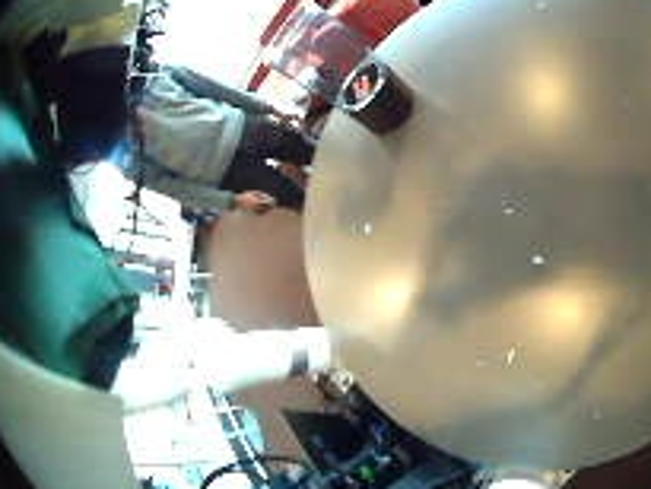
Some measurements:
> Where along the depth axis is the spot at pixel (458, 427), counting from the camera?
approx. 9.7 inches
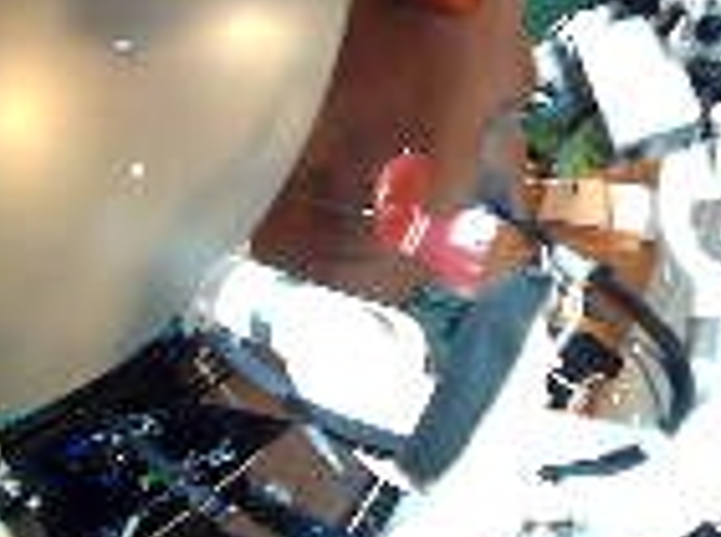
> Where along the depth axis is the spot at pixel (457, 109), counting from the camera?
approx. 112.4 inches
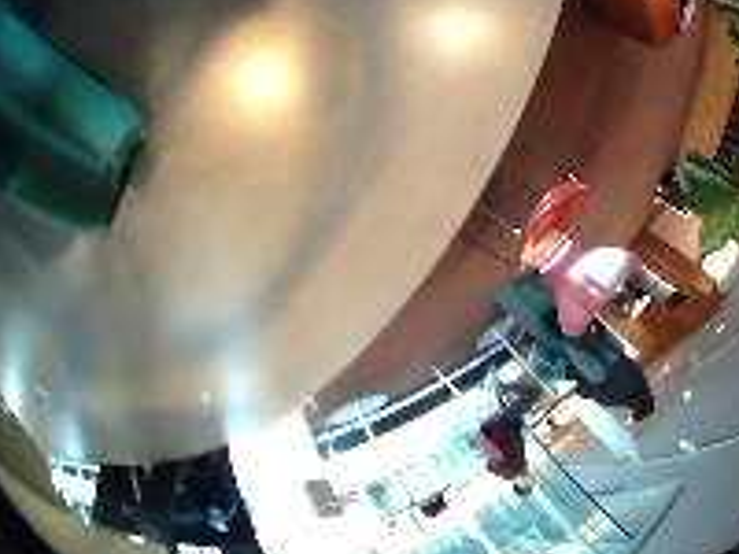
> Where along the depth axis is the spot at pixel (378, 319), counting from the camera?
approx. 6.4 inches
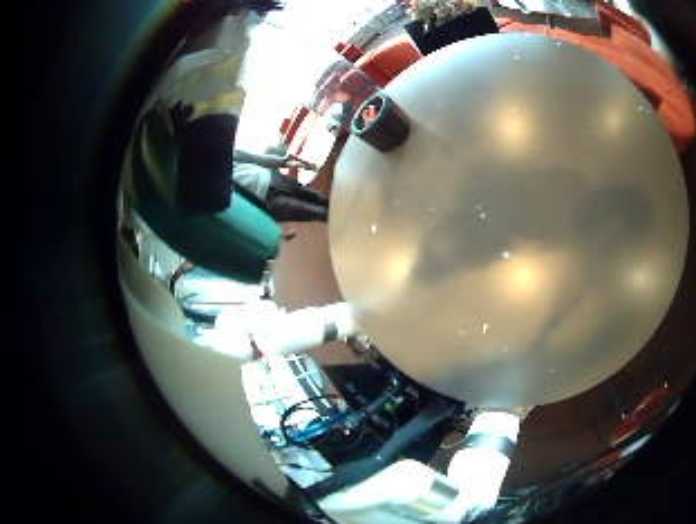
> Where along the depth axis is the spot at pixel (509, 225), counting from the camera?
approx. 6.1 inches
